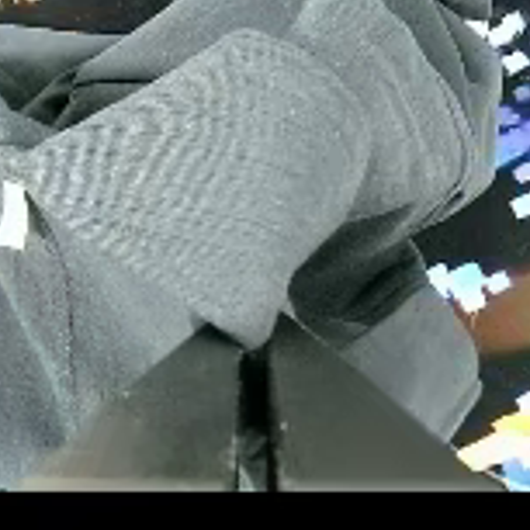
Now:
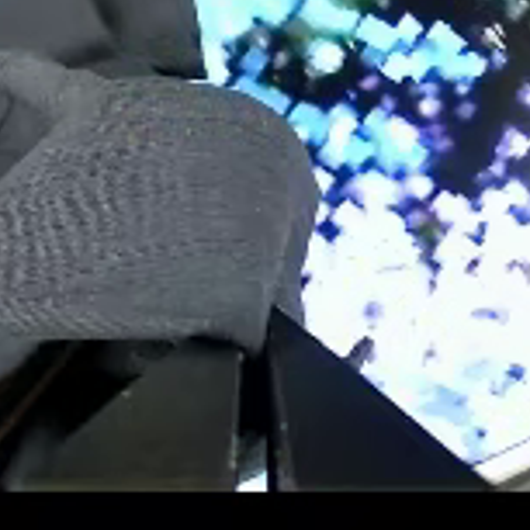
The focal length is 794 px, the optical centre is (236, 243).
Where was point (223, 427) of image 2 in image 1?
on the gripper
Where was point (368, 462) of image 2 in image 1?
on the gripper
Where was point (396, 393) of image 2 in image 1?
out of view
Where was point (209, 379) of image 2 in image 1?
on the gripper
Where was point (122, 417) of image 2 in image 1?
on the gripper
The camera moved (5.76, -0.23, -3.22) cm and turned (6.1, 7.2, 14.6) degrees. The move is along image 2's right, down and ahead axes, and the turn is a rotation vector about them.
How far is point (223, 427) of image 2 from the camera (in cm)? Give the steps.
Same point in image 1: it moves with the camera, so can't triangulate
Depth by eye ≈ 10.9 cm
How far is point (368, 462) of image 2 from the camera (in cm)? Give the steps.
Same point in image 1: it moves with the camera, so can't triangulate
Depth by eye ≈ 10.0 cm
